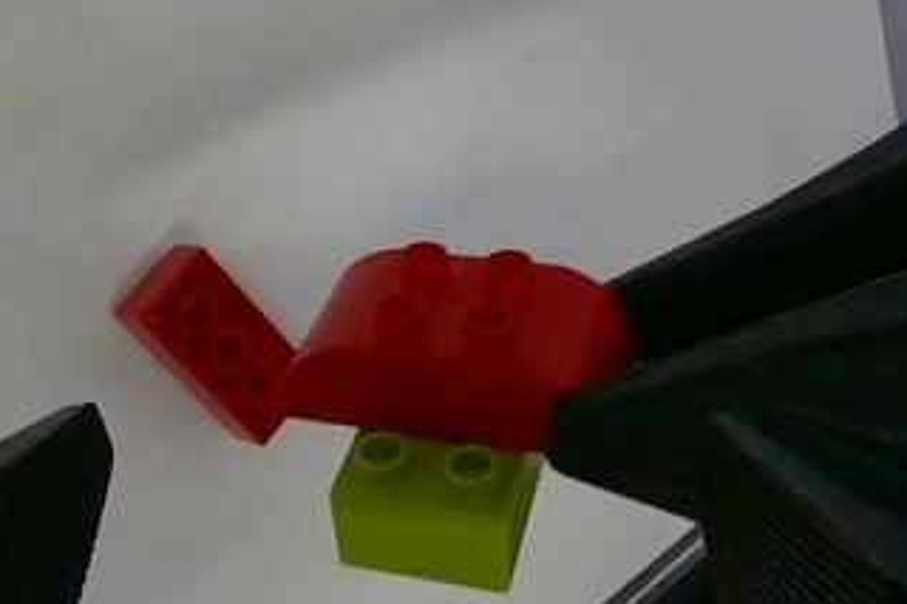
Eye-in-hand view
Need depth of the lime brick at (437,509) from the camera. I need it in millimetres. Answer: 185 mm
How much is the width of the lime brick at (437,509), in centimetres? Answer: 2.4 cm
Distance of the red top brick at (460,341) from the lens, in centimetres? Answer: 19.0 cm
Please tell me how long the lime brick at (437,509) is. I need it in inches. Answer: 1.3 in
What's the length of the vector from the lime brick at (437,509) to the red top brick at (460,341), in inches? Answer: 1.1 in
